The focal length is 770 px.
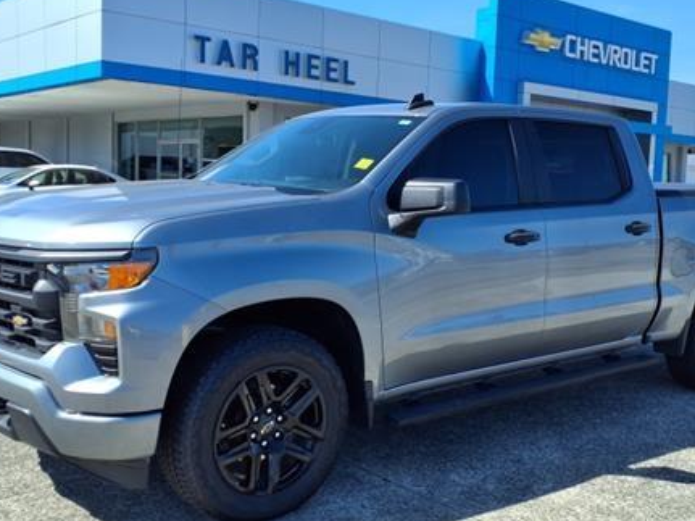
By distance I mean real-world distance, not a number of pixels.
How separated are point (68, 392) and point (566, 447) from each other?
2.76 metres

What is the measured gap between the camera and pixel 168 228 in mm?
3087

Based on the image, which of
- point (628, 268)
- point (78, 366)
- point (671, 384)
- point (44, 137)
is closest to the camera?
point (78, 366)

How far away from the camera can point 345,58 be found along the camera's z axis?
21915 millimetres

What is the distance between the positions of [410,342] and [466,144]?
46.4 inches

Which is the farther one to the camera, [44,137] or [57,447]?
[44,137]

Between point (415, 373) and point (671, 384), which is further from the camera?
point (671, 384)

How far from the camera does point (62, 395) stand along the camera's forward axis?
3039mm

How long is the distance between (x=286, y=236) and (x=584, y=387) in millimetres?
3264

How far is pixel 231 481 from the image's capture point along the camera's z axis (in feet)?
10.9

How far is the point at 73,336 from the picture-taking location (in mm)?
3102

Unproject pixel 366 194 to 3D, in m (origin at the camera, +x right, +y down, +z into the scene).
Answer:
(0.09, -0.32, 3.68)

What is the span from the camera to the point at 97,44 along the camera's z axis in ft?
58.7

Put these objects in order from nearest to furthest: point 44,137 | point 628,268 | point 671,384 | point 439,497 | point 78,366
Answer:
1. point 78,366
2. point 439,497
3. point 628,268
4. point 671,384
5. point 44,137

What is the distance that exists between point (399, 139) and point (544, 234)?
3.28ft

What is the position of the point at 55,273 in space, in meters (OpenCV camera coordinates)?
(-1.15, 0.05, 3.12)

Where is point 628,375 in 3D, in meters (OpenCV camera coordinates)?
(2.25, 0.92, 6.11)

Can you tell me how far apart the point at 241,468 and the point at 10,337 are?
1135mm

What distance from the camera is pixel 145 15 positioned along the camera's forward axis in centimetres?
1825

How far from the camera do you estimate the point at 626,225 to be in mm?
4775

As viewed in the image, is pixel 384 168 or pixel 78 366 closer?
pixel 78 366

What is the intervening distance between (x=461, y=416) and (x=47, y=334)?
269 cm

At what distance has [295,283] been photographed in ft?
11.0
